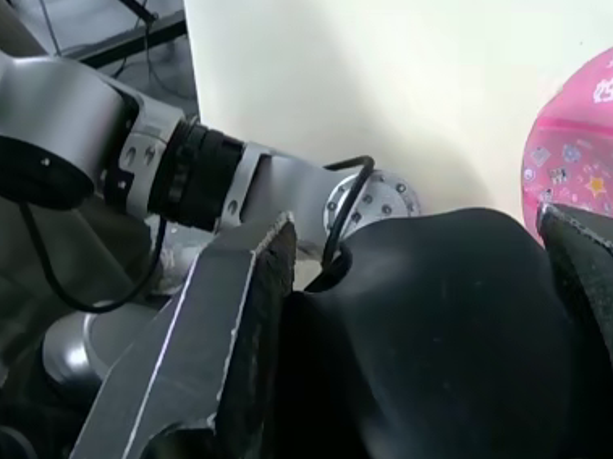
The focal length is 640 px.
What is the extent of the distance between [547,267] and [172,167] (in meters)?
0.293

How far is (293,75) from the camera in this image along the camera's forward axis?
595 mm

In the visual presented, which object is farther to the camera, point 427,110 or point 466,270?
point 427,110

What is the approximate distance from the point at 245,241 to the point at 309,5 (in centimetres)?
61.8

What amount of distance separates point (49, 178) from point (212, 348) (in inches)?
11.76

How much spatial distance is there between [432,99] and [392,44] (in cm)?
8.8

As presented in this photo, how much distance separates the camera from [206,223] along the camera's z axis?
37.0 cm

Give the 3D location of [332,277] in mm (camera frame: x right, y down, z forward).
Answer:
(4, 7, 93)

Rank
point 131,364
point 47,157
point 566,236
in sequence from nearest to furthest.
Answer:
point 131,364
point 566,236
point 47,157

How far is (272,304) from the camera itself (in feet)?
0.279

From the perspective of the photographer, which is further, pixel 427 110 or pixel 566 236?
pixel 427 110

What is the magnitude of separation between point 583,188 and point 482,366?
0.272m

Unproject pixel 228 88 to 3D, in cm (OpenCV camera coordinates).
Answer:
(-7.4, -13.7, 60.9)

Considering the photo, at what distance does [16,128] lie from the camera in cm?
33.0

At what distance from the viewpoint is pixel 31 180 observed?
0.338m

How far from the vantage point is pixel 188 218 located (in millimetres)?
369

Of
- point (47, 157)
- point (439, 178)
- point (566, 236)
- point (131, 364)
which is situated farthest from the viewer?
point (439, 178)

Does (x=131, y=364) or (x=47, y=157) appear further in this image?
(x=47, y=157)

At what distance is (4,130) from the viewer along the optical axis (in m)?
0.329

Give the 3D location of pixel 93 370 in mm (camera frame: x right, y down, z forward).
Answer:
(-167, 110, 518)

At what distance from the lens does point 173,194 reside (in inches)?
14.14

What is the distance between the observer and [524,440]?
0.070m

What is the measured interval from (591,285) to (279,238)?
0.043 metres
